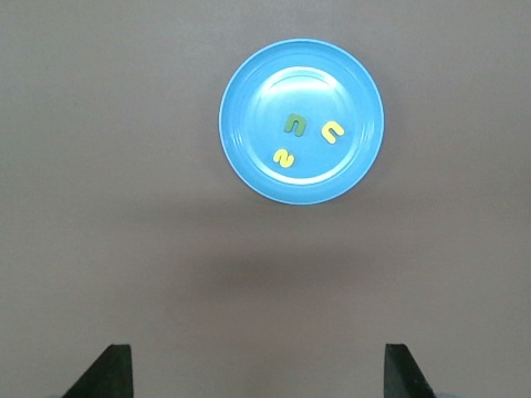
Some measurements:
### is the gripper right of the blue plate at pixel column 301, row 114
No.

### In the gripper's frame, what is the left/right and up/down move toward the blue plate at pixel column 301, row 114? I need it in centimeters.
right 2.8 / up 12.5

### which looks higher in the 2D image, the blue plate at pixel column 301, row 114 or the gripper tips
The blue plate at pixel column 301, row 114.

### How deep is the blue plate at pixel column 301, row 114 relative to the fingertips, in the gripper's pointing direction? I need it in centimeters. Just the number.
37.7

